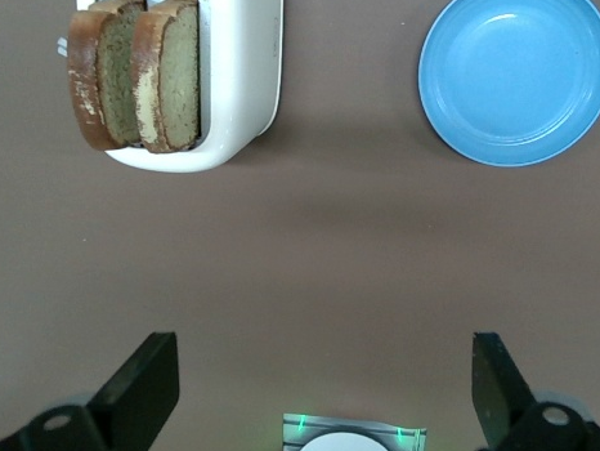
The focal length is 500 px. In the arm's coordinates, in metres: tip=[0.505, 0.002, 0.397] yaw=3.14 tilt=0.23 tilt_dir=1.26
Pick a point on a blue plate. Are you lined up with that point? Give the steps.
Blue plate: at (518, 57)
Spot straight below the gripper: (373, 98)
Offset right in the picture ≈ 0.153 m
Offset up in the picture ≈ 0.044 m
Picture right, in the arm's axes = (cos(yaw), sin(yaw)) = (cos(3.14), sin(3.14)) = (-1.000, 0.002)
Picture up, in the arm's axes = (-sin(yaw), cos(yaw)) = (-0.002, -1.000)
Move = offset right × picture right + offset up × picture up = 0.153 × (-1.000, 0.002) + 0.044 × (-0.002, -1.000) = (-0.153, -0.044) m
Target = tip + move = (0.505, 0.002) + (-0.153, -0.044) = (0.352, -0.042) m
Length of the move = √((-0.153)² + (-0.044)²) = 0.159 m
Lined up (within 0.02 m)? 0.159 ≥ 0.02, so no
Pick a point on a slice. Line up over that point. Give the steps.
Slice: at (101, 32)
Spot straight below the gripper: (373, 98)
Offset right in the picture ≈ -0.168 m
Offset up in the picture ≈ 0.091 m
Picture right, in the arm's axes = (cos(yaw), sin(yaw)) = (cos(3.14), sin(3.14)) = (-1.000, 0.002)
Picture up, in the arm's axes = (-sin(yaw), cos(yaw)) = (-0.002, -1.000)
Move = offset right × picture right + offset up × picture up = -0.168 × (-1.000, 0.002) + 0.091 × (-0.002, -1.000) = (0.168, -0.091) m
Target = tip + move = (0.505, 0.002) + (0.168, -0.091) = (0.673, -0.089) m
Length of the move = √(0.168² + (-0.091)²) = 0.191 m
Lined up to begin with (within 0.02 m)? 0.191 ≥ 0.02, so no
